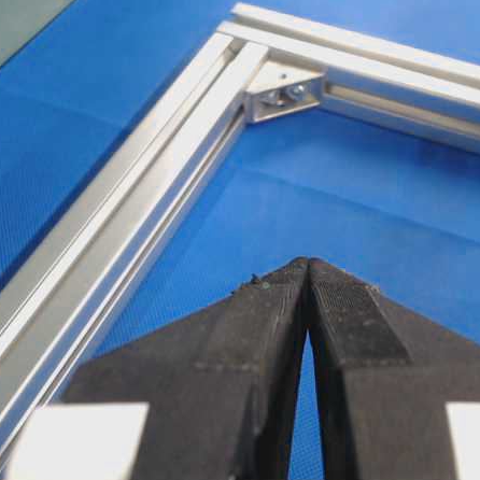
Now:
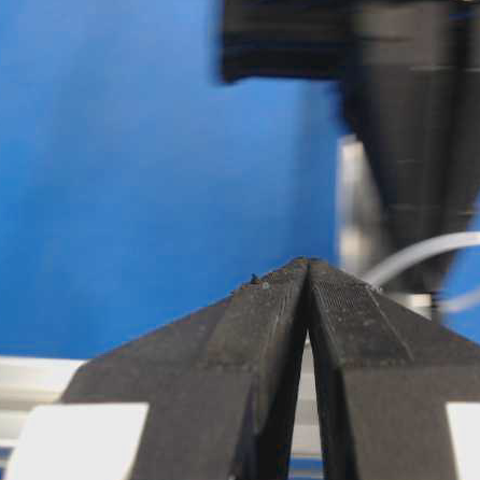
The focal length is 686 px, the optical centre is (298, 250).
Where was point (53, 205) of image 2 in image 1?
out of view
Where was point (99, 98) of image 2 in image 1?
hidden
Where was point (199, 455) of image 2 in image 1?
on the gripper
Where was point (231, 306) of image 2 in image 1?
on the gripper
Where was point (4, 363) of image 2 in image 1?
out of view
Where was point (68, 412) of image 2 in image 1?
on the gripper
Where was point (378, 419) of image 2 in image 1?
on the gripper
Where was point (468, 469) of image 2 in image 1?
on the gripper
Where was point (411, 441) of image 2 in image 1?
on the gripper
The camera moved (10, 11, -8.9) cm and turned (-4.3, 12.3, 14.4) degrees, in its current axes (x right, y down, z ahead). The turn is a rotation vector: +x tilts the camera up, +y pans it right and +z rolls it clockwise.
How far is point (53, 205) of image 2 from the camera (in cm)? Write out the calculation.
In image 1: out of view, so can't triangulate
Depth ≈ 29.1 cm
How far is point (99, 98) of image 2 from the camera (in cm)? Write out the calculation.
In image 1: hidden, so can't triangulate
Depth ≈ 33.1 cm
